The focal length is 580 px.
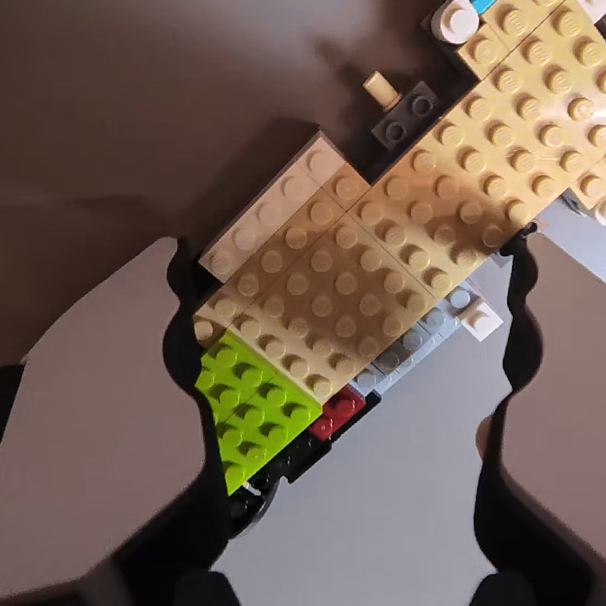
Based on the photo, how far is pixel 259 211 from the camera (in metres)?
0.127

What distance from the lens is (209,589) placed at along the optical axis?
6.2 cm

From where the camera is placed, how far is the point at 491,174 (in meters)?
0.126

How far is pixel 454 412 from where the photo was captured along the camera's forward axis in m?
0.175

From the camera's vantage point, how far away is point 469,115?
120 millimetres

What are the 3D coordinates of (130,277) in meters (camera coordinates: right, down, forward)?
(-0.032, -0.005, 0.112)

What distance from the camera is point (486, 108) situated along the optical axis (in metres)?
0.118

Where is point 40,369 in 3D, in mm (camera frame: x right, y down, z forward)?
(-39, 10, 92)

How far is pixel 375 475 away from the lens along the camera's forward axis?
0.185 meters

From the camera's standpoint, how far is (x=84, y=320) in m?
0.102

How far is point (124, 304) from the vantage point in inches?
4.14
